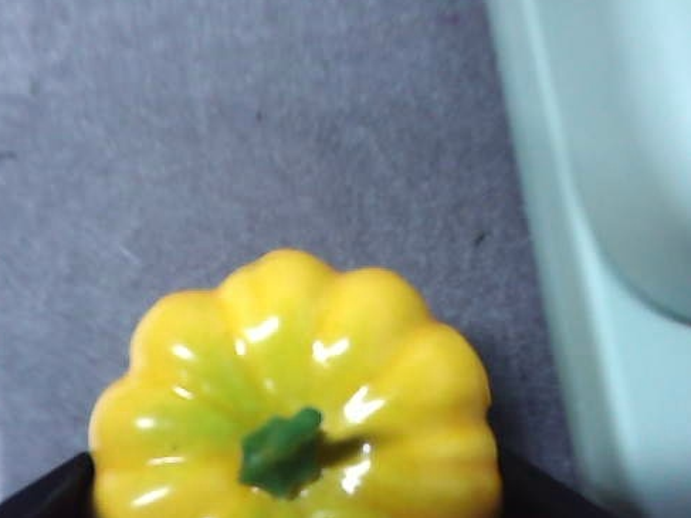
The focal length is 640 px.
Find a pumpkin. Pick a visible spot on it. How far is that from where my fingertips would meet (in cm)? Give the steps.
Where the fingertips would meet: pixel (294, 472), depth ≈ 12.3 cm
Pumpkin: pixel (393, 392), depth ≈ 11.1 cm
Ahead = object depth - fingertip depth = 11.1 - 12.3 = -1.2 cm
Right of the fingertips ≈ 1.7 cm
Down from the fingertips ≈ -1.7 cm
Total distance = √(ahead² + right² + down²) = √((-1.2)² + 1.7² + (-1.7)²) = 2.7 cm
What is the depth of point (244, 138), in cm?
18.9
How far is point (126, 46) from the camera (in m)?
0.198
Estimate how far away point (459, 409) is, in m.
0.112
